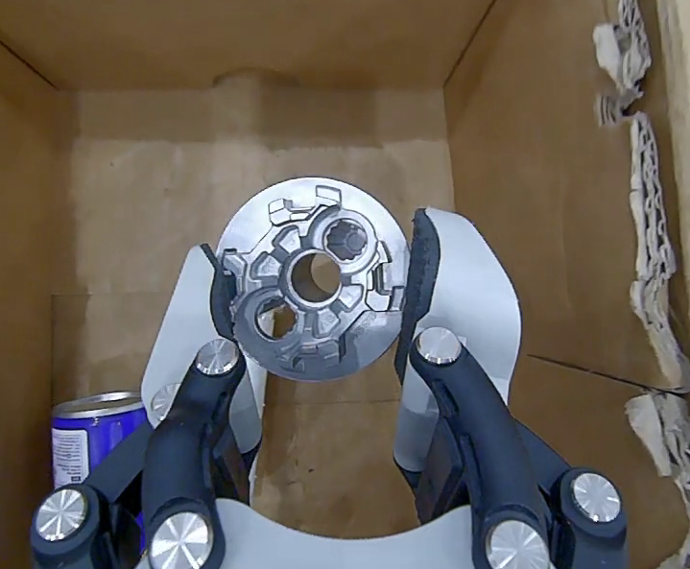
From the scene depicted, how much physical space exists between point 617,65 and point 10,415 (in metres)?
0.272

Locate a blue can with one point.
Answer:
[90,428]

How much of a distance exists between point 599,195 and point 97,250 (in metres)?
0.239

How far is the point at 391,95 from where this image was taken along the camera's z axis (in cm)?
25.1

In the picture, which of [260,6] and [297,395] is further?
[297,395]

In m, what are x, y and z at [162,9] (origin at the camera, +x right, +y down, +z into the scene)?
(-0.074, -0.107, 0.174)

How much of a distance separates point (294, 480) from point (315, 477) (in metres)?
0.011

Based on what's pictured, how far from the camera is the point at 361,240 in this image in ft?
0.394

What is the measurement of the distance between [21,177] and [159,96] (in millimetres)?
78

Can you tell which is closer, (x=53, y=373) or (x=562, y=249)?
(x=562, y=249)

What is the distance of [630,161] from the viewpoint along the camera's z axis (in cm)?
10.5

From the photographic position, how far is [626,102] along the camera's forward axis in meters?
0.106

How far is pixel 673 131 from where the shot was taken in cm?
9.6

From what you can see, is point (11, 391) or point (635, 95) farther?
point (11, 391)

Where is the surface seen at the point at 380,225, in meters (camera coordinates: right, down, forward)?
(0.007, -0.014, 0.119)

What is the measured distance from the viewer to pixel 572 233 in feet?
0.440

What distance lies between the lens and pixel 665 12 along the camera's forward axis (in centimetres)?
9.6

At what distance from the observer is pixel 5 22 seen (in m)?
0.181
